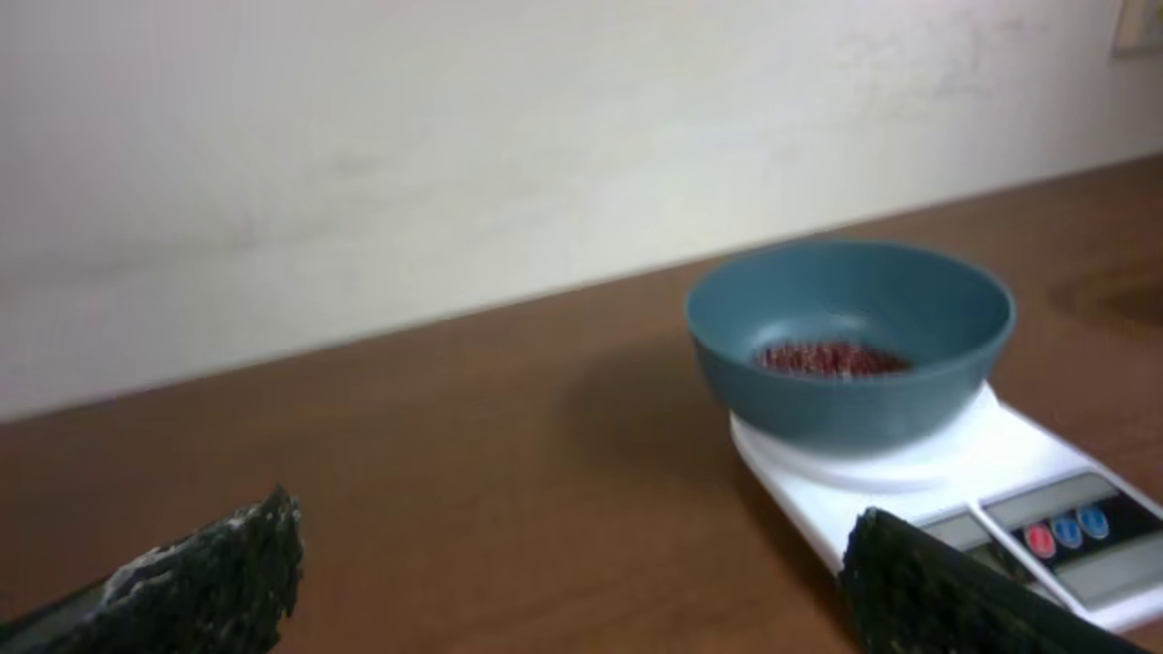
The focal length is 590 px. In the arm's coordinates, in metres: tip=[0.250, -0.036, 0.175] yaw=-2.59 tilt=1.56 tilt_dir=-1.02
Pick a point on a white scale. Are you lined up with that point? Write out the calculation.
White scale: pixel (991, 484)
Going straight down, the gripper lands: below the picture
Error right in the picture ≈ 0.185 m
Error up in the picture ≈ 0.161 m
Picture right, in the arm's axes = (cos(yaw), sin(yaw)) = (cos(-2.59), sin(-2.59)) = (-0.852, -0.524)
Picture up, in the arm's axes = (-sin(yaw), cos(yaw)) = (0.524, -0.852)
Move = error right * picture right + error up * picture up = 0.185 * (-0.852, -0.524) + 0.161 * (0.524, -0.852) = (-0.073, -0.234) m
Target = tip + move = (0.250, -0.036) + (-0.073, -0.234) = (0.177, -0.270) m
Distance to move = sqrt((-0.073)^2 + (-0.234)^2) = 0.245 m
Lined up (within 0.02 m)? 0.245 >= 0.02, so no
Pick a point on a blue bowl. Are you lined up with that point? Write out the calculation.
Blue bowl: pixel (885, 297)
Going straight down, the gripper lands: below the picture
Error right in the picture ≈ 0.183 m
Error up in the picture ≈ 0.283 m
Picture right, in the arm's axes = (cos(yaw), sin(yaw)) = (cos(-2.59), sin(-2.59)) = (-0.852, -0.524)
Picture up, in the arm's axes = (-sin(yaw), cos(yaw)) = (0.524, -0.852)
Move = error right * picture right + error up * picture up = 0.183 * (-0.852, -0.524) + 0.283 * (0.524, -0.852) = (-0.008, -0.337) m
Target = tip + move = (0.250, -0.036) + (-0.008, -0.337) = (0.242, -0.373) m
Distance to move = sqrt((-0.008)^2 + (-0.337)^2) = 0.337 m
Lined up (within 0.02 m)? 0.337 >= 0.02, so no
